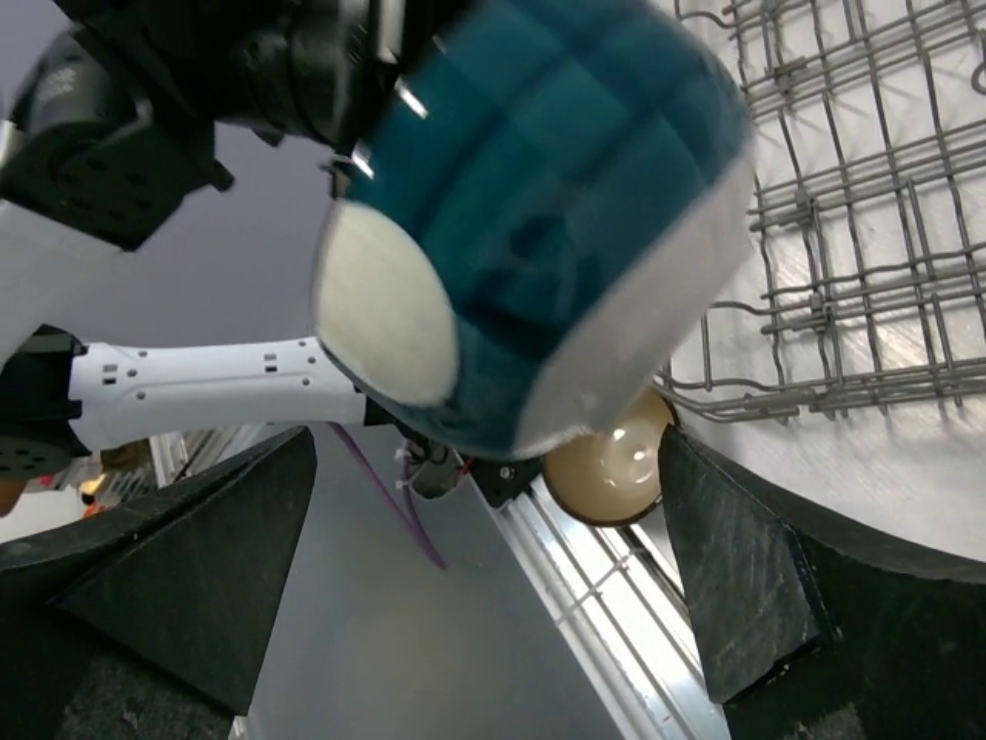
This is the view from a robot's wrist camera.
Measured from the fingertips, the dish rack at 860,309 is 0.352 metres away.
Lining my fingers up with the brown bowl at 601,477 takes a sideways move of 0.078 metres to the right.
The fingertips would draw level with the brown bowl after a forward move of 0.151 metres.
